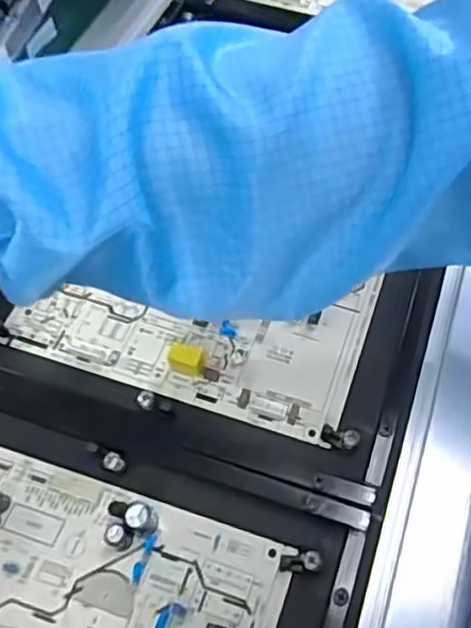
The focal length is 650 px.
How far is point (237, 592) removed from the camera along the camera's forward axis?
32.7cm

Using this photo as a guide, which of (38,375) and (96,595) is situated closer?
(96,595)

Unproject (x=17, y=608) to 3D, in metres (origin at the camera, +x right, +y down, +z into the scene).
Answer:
(-0.095, 0.131, 0.335)

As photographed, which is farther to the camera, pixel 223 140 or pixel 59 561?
pixel 59 561

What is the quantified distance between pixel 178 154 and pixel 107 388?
0.170 meters

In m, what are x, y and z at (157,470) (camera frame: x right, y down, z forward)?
(-0.036, 0.077, 0.353)

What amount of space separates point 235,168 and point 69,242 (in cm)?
6.5

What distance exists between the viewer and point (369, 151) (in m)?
0.247

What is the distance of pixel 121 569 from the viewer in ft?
1.106

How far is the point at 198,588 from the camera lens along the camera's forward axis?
32.9cm

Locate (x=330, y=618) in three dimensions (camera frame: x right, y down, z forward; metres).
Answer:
(0.047, 0.141, 0.322)

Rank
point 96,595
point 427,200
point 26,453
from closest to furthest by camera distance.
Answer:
point 427,200 < point 96,595 < point 26,453

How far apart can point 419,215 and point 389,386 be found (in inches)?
5.26

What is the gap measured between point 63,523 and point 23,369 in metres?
0.086

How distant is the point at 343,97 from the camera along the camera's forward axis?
0.240 metres

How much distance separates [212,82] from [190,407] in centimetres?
19.0

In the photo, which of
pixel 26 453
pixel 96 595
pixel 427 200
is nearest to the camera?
pixel 427 200

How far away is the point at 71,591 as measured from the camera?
0.335m

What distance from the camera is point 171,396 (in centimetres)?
37.5

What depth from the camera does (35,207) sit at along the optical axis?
23.6cm

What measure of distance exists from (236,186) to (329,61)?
0.061m

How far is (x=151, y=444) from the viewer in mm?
357

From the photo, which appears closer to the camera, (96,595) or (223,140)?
(223,140)
